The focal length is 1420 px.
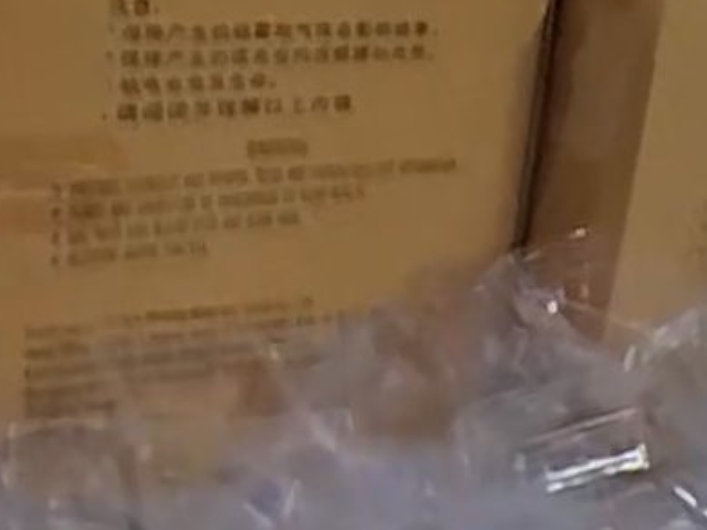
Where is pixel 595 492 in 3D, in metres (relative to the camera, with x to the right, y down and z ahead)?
(0.104, 0.097, 0.615)

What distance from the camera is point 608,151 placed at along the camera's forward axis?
0.674 metres

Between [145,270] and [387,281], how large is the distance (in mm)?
126

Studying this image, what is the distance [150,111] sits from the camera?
620 mm

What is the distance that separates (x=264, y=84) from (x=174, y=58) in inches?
1.93

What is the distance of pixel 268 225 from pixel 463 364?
11.3 centimetres

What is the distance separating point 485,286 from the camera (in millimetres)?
675

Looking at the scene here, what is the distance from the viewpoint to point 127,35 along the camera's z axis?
1.976 ft

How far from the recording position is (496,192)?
0.716 meters

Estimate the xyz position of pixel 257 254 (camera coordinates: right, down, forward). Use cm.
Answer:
(-4.6, -0.5, 68.0)

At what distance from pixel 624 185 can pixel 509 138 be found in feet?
0.221

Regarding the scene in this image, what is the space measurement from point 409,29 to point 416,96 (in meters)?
0.037

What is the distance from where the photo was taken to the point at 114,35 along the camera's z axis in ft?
1.974

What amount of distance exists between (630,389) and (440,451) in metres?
0.092

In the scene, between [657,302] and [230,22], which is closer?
[230,22]

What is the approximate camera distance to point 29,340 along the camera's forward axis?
2.094 ft

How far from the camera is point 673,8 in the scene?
0.634m

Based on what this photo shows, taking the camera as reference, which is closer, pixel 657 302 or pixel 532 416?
pixel 532 416

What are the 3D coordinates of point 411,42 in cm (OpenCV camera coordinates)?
(2.8, -10.6, 67.3)

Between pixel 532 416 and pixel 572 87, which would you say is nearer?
pixel 532 416

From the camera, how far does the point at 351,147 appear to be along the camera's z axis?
2.245 feet
